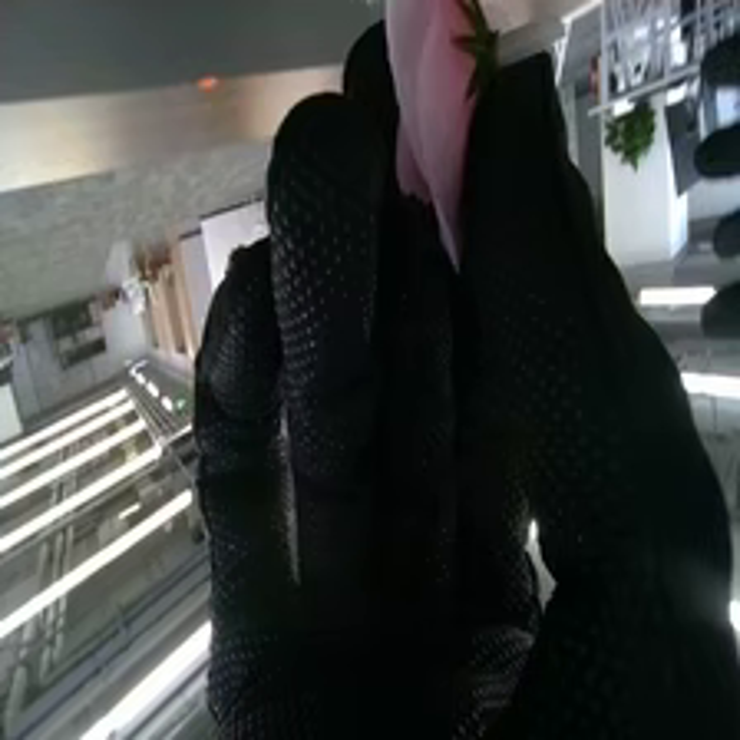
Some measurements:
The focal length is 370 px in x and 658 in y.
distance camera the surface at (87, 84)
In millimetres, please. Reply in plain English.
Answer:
The distance between the lens and the surface at (87, 84) is 211 mm.
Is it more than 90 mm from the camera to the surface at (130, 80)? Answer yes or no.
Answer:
Yes.
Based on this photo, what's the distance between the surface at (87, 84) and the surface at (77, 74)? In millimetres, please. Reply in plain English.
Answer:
The estimated distance from the surface at (77, 74) to the surface at (87, 84) is 7 mm.
